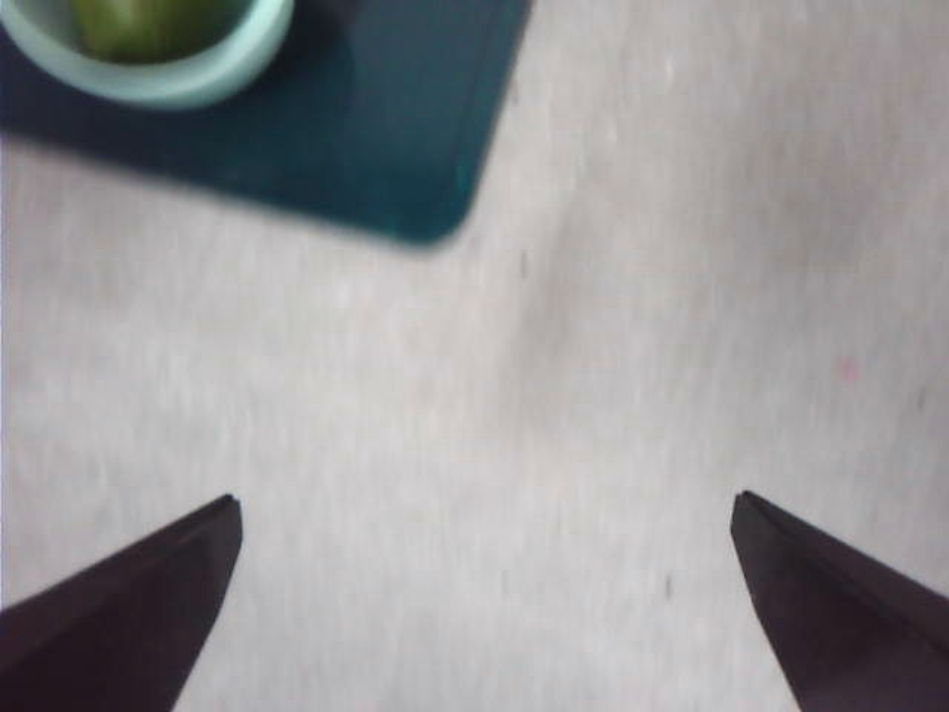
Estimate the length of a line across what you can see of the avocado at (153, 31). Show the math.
Physical size ≈ 5.2 cm
Endpoints: (79, 31), (208, 31)
Size in the image = 208 - 79 = 129 px
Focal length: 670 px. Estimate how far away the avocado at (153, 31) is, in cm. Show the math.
Distance = focal length × physical size / size in the image = 670 × 5.2 / 129 = 27.0 cm
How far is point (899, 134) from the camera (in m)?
0.327
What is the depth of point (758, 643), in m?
0.304
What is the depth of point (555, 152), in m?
0.322
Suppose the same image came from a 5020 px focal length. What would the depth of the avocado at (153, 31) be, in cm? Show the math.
Distance = focal length × physical size / size in the image = 5020 × 5.2 / 129 = 202.4 cm
